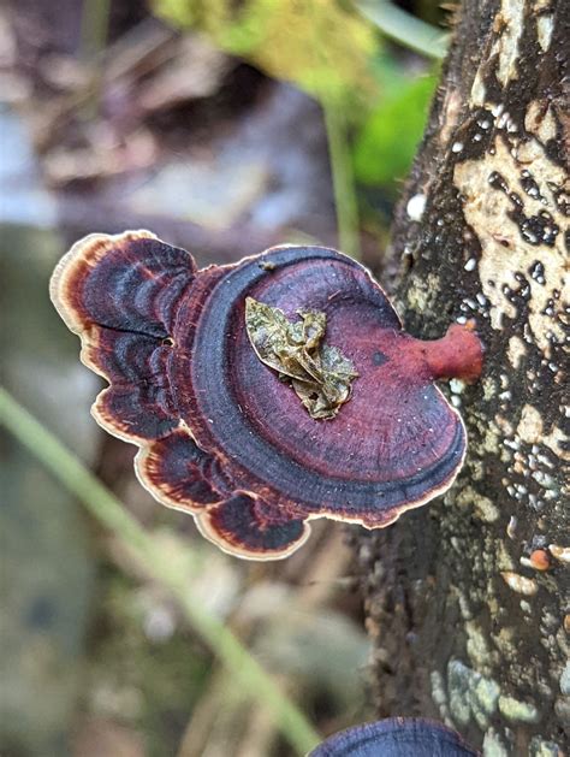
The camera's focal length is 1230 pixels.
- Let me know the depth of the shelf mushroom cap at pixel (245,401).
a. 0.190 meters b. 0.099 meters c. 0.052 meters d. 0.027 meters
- a
